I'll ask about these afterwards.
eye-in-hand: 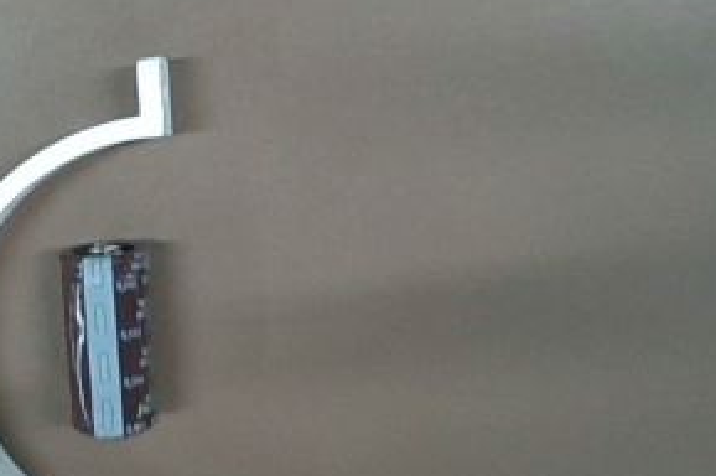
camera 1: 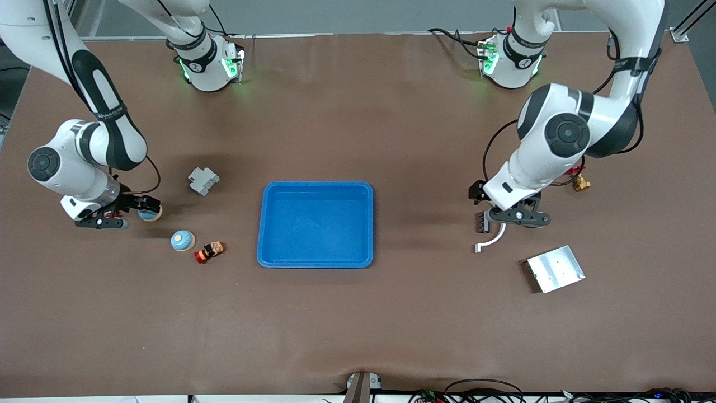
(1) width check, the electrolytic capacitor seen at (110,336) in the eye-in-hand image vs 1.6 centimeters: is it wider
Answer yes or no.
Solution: Yes
